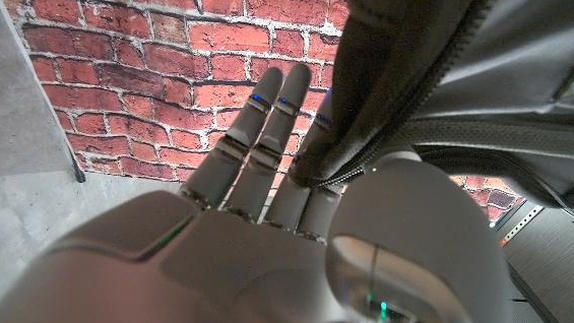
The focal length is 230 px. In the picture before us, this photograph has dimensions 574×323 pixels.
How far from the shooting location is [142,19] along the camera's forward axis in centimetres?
58.4

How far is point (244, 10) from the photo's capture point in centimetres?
54.4

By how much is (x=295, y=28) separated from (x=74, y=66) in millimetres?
607

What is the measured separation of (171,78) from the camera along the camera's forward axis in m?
0.63

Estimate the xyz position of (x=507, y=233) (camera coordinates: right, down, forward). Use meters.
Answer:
(1.831, 0.550, 1.717)

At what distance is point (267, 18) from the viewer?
0.56 metres

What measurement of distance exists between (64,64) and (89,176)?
411 millimetres

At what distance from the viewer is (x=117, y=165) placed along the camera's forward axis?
80.9 cm

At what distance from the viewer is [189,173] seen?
80.2cm

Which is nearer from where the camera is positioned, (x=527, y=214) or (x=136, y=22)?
(x=136, y=22)

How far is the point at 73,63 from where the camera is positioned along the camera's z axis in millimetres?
665

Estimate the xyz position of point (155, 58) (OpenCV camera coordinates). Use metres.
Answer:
(-0.335, -0.244, 0.620)

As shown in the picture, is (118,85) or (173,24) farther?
(118,85)

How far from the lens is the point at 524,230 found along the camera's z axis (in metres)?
1.60

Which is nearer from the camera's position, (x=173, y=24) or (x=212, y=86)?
(x=173, y=24)

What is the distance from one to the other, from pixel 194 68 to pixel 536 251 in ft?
7.95

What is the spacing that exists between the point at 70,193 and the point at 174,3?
72.4 centimetres

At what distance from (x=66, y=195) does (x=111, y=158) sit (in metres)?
0.20

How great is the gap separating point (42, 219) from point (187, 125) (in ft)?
1.74

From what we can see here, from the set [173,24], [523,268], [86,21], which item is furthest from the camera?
[523,268]

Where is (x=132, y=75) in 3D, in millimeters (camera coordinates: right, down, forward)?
(-421, -216, 664)

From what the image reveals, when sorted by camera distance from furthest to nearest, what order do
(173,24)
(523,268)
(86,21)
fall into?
(523,268)
(86,21)
(173,24)

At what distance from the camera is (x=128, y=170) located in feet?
2.69
